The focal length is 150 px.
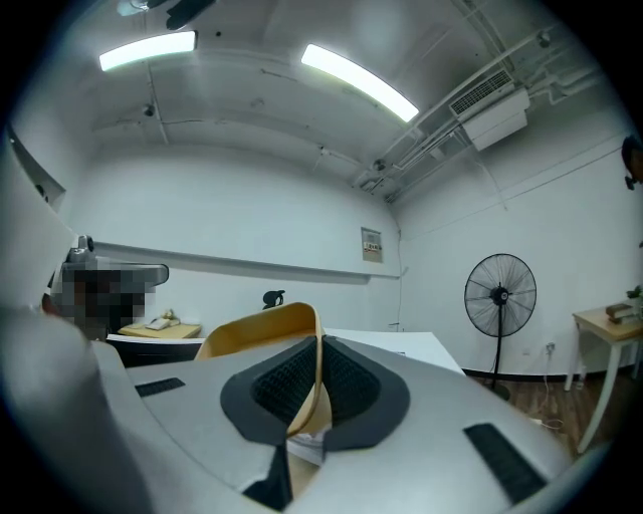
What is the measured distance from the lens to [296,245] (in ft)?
5.99

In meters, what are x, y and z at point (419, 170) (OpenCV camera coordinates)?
(1.756, -1.587, 2.212)

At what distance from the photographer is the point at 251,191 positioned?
1716mm

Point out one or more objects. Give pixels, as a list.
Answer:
- thin yellow wall [263,340]

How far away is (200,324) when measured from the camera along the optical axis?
129.0 cm

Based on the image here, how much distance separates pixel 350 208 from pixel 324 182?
58.5cm

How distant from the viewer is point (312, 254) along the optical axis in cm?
189.3

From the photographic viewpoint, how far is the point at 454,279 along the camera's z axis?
1.71 metres

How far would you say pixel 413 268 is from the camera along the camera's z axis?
7.657 ft

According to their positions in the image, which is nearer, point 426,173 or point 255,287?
point 255,287

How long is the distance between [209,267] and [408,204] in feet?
10.63

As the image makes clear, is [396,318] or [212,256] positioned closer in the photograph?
[212,256]

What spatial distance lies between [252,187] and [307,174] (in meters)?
0.87

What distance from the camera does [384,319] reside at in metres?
2.25

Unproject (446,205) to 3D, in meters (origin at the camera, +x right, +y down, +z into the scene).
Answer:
(1.919, -0.820, 1.867)

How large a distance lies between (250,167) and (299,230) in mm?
1128

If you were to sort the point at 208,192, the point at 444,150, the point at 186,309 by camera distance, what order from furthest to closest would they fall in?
the point at 444,150, the point at 208,192, the point at 186,309

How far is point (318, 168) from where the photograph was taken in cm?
222.7
